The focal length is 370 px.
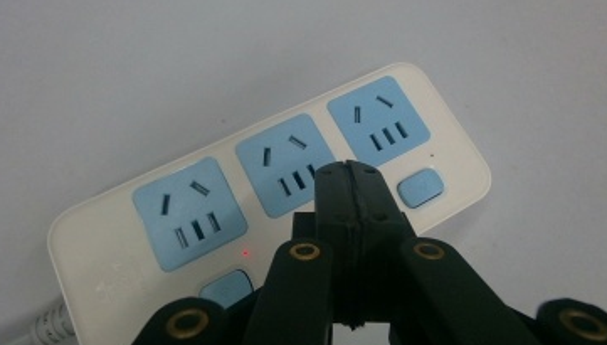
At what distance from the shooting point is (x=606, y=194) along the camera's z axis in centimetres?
18.3

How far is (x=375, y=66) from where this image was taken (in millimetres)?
197

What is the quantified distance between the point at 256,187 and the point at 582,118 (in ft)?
0.597

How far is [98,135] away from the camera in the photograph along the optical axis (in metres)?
0.179

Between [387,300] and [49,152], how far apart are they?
0.573ft

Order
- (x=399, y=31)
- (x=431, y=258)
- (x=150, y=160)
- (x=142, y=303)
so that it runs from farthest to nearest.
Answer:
(x=399, y=31) → (x=150, y=160) → (x=142, y=303) → (x=431, y=258)

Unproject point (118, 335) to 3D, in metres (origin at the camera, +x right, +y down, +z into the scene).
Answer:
(-0.063, 0.056, 0.126)

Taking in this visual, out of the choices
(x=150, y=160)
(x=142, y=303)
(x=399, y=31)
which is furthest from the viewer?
(x=399, y=31)

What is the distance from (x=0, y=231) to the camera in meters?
0.164

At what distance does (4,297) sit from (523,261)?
0.233m

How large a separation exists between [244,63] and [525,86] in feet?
0.508

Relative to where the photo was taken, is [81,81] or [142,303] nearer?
[142,303]

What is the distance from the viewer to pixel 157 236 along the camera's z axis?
13.5 centimetres

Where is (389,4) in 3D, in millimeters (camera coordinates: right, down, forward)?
(50, -98, 209)

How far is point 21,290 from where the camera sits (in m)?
0.158

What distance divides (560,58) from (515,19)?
0.112ft

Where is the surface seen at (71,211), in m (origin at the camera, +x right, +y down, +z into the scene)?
(-0.086, 0.014, 0.137)

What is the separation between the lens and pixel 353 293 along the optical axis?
7.4 cm

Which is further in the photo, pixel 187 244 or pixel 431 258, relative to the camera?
pixel 187 244

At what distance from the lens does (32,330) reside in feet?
0.432

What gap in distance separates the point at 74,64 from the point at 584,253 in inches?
10.71

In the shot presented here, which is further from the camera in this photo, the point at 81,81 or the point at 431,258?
the point at 81,81

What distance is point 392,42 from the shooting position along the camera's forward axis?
0.202 metres
